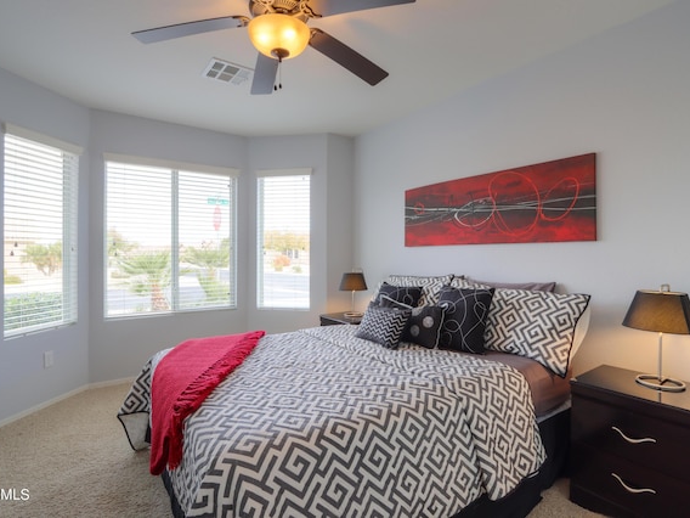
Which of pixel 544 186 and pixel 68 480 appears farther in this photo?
pixel 544 186

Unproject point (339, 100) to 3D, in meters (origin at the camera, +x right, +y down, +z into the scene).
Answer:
(-0.05, -1.40, 3.17)

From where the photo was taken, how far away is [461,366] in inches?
74.8

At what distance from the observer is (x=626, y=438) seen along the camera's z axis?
1742 mm

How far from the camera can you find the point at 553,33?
2.28 meters

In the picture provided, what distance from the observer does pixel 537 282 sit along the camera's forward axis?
260 cm

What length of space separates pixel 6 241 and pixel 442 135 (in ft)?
12.1

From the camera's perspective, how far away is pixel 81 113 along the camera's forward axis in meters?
3.26

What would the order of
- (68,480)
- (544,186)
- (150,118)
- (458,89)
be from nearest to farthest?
(68,480) < (544,186) < (458,89) < (150,118)

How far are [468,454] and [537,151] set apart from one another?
83.0 inches

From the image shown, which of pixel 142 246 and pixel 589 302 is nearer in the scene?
pixel 589 302

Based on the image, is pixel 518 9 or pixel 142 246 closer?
pixel 518 9

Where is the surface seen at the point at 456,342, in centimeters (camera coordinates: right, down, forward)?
(71, 53, 232)

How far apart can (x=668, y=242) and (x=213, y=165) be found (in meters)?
3.92

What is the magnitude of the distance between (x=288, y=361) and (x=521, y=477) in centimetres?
125

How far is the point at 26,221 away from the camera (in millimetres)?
2844

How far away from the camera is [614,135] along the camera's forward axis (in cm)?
227

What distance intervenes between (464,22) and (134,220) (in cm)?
336

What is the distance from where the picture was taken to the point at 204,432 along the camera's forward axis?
4.13ft

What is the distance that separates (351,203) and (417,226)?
1.06 m

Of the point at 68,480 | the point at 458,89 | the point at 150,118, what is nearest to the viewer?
the point at 68,480

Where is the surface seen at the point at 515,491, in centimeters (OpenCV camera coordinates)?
(81, 111, 174)

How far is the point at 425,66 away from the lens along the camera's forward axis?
261 centimetres
